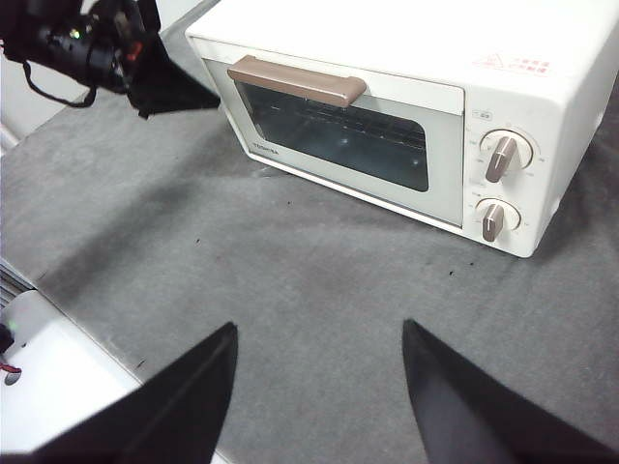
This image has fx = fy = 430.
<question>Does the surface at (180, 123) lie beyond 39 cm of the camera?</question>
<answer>yes</answer>
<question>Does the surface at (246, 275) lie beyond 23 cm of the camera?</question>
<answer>yes</answer>
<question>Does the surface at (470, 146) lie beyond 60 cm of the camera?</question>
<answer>no</answer>
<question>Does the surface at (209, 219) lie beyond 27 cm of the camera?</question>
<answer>yes</answer>
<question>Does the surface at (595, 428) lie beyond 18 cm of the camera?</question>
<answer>yes</answer>
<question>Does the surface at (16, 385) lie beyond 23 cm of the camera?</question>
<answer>yes</answer>
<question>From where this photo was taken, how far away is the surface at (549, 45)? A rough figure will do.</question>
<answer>29 cm</answer>
